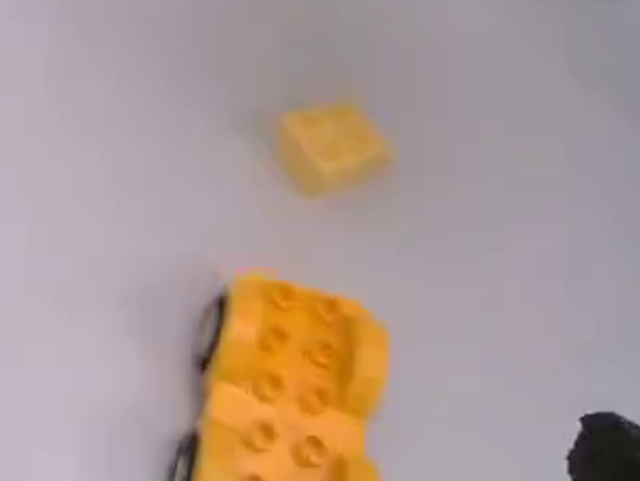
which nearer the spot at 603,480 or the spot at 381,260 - The spot at 603,480
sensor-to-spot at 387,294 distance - 11.1 inches
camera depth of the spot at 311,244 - 11.1 inches
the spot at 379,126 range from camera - 12.9 inches
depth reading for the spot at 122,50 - 11.7 inches
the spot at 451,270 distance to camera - 11.8 inches
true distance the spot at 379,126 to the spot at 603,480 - 9.8 inches
